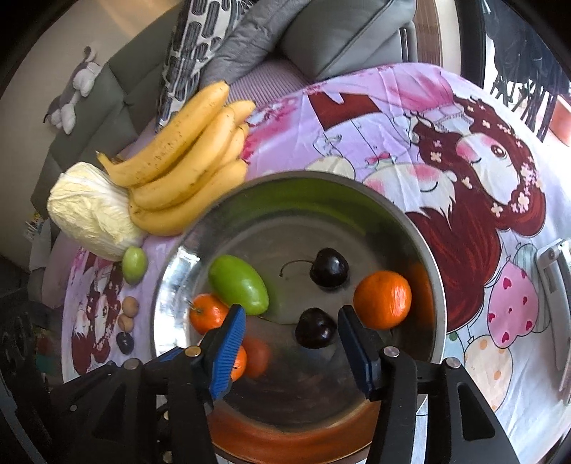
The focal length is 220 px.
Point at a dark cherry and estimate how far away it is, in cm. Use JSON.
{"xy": [316, 327], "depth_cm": 13.5}
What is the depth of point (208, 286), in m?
0.20
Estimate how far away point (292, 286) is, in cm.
17.2
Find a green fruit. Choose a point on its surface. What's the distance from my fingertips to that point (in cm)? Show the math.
Where the fingertips would meet: at (291, 312), depth: about 12.9 cm
Green fruit: at (235, 281), depth: about 15.5 cm
Ahead = object depth - fingertip depth = 15.5 - 12.9 = 2.6 cm
Right of the fingertips: about -4.1 cm
Down from the fingertips: about -1.5 cm
Total distance = sqrt(ahead^2 + right^2 + down^2) = sqrt(2.6^2 + (-4.1)^2 + (-1.5)^2) = 5.1 cm
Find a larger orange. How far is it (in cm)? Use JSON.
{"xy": [383, 295], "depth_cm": 11.5}
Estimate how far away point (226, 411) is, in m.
0.14
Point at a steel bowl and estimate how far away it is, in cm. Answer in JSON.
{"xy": [302, 408], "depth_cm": 13.1}
